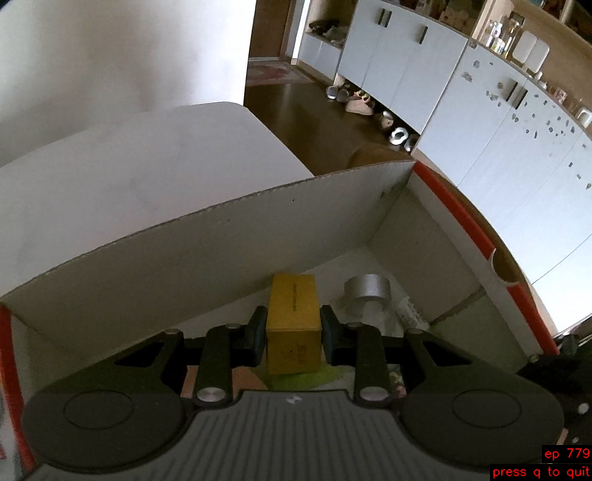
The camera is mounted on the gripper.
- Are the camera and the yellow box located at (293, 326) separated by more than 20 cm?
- no
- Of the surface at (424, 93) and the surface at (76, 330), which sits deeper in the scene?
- the surface at (424, 93)
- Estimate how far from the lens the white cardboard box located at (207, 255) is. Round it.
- 14 cm
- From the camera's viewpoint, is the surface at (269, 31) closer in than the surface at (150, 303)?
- no
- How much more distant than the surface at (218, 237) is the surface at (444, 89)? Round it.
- 115 cm
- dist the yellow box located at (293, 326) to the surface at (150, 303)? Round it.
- 8 cm
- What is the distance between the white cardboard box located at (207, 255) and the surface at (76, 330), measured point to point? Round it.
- 9 cm
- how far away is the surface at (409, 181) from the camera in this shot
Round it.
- 18 cm
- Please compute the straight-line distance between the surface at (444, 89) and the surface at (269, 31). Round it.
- 177 cm
